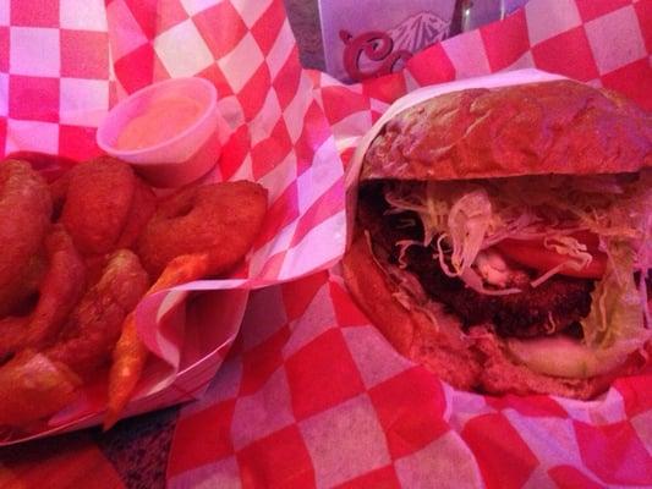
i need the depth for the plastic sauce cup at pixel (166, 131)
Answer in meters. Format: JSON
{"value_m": 0.389}
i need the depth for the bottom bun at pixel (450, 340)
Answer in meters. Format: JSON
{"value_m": 0.350}
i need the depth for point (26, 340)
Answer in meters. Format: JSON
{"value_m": 0.312}
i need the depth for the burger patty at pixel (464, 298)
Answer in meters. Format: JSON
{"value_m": 0.351}
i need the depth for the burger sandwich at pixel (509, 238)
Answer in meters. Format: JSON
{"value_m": 0.351}
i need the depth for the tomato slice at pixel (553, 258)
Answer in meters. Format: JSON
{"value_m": 0.346}
